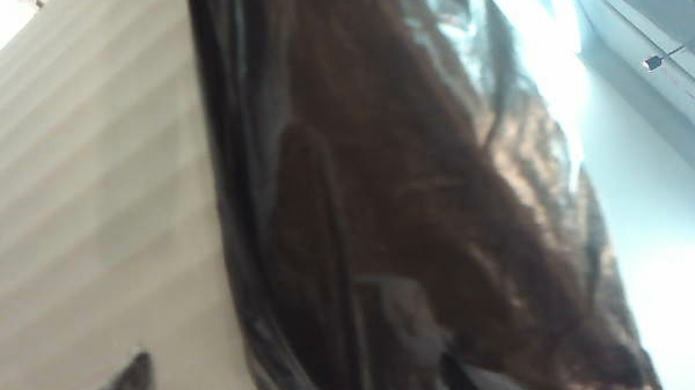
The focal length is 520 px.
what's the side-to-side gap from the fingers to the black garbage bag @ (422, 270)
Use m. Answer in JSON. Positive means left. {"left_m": -0.023}
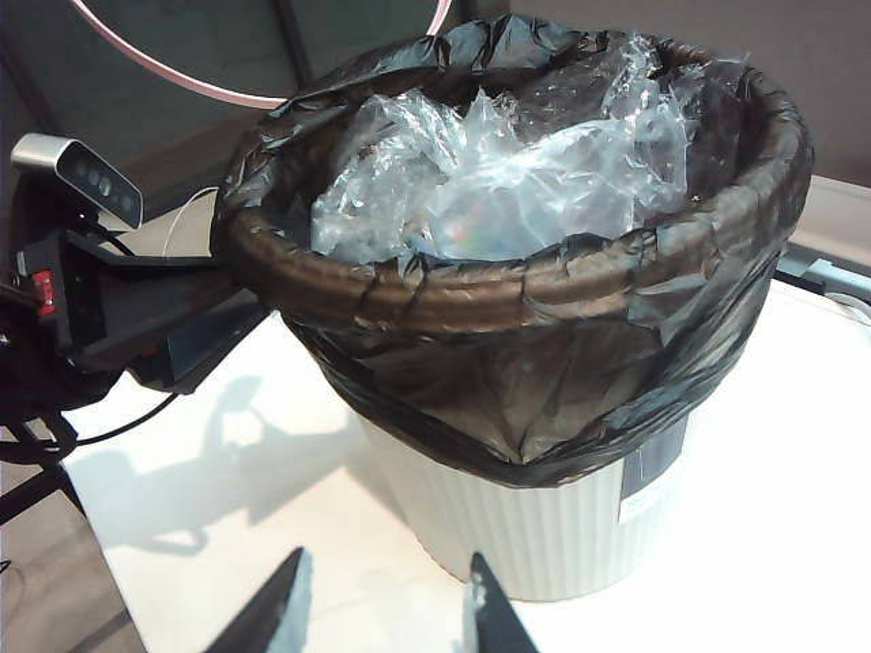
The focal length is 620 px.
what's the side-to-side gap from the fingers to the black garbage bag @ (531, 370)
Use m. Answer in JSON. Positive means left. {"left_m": -0.036}
